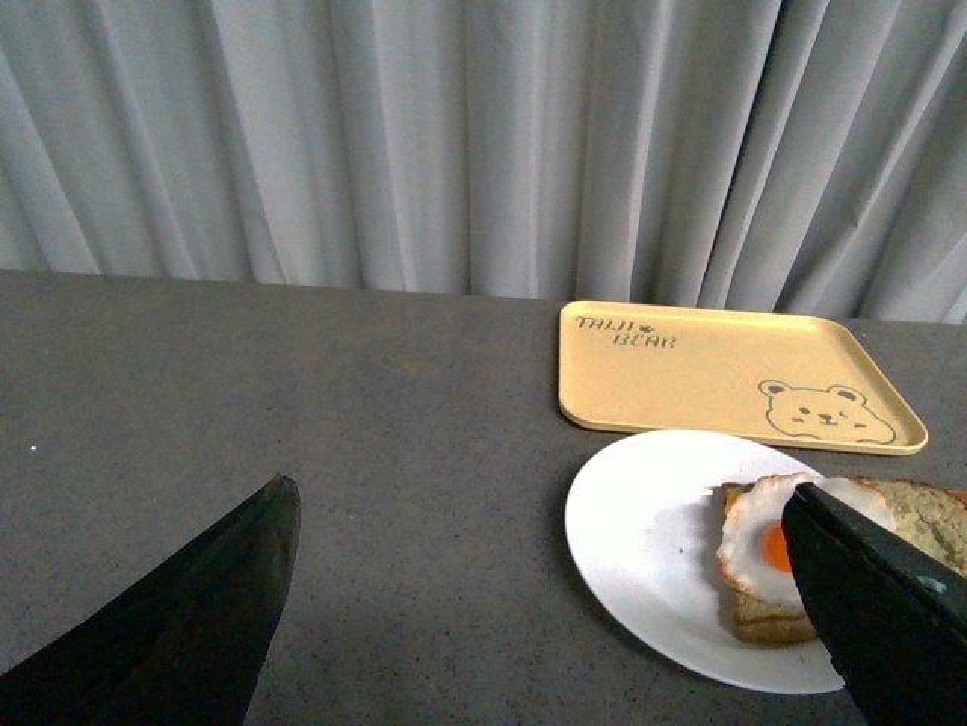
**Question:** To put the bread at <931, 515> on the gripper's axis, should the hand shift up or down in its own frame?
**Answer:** down

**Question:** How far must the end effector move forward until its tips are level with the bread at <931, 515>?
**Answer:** 18.8 centimeters

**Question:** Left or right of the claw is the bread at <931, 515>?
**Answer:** right

